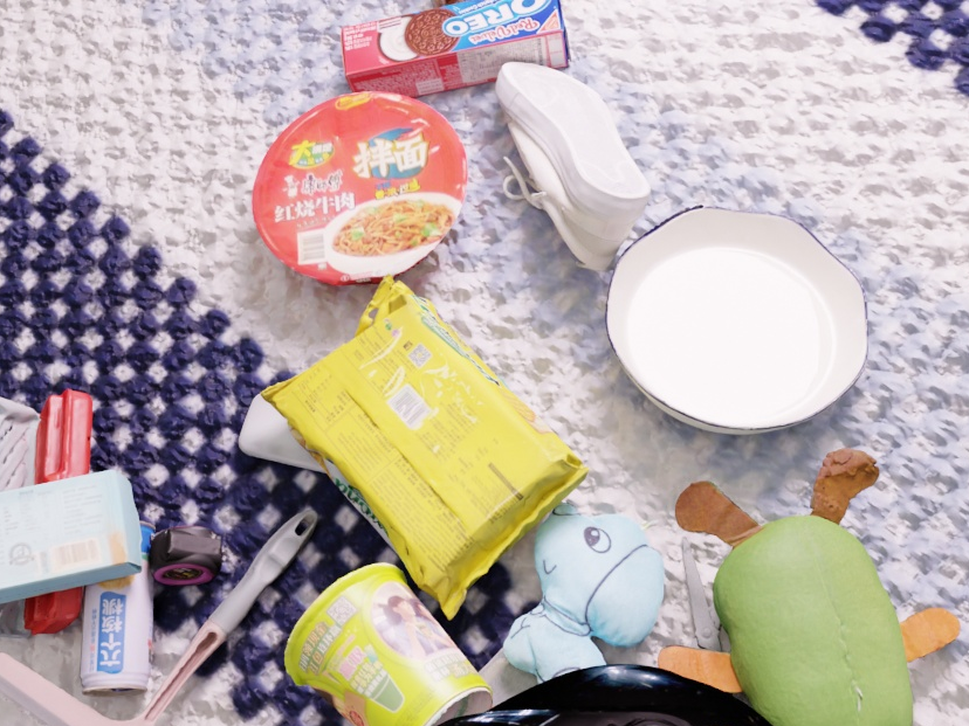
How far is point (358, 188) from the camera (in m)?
0.918
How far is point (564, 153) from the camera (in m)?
0.891
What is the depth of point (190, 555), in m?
0.844
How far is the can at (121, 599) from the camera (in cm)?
85.7
